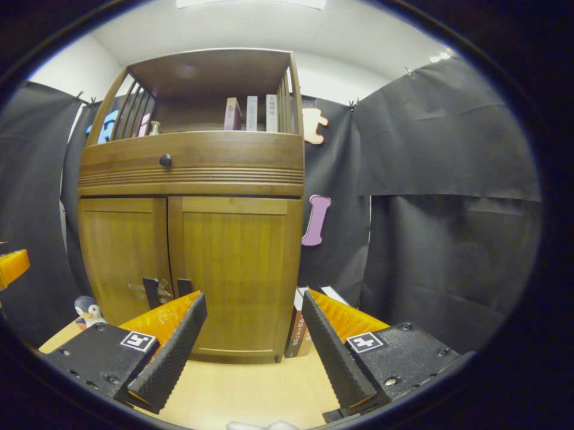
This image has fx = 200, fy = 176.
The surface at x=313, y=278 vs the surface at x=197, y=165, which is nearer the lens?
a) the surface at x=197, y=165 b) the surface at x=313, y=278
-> a
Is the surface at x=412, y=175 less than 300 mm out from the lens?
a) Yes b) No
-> b
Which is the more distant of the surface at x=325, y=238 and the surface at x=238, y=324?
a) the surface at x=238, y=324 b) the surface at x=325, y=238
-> b
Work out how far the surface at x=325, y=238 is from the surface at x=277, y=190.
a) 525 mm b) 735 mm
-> b
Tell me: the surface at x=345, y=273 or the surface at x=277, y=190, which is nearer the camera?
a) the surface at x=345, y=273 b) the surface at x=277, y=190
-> b
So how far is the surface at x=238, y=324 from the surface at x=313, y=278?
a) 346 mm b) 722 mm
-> b
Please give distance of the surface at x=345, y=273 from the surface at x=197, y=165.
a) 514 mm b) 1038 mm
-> b
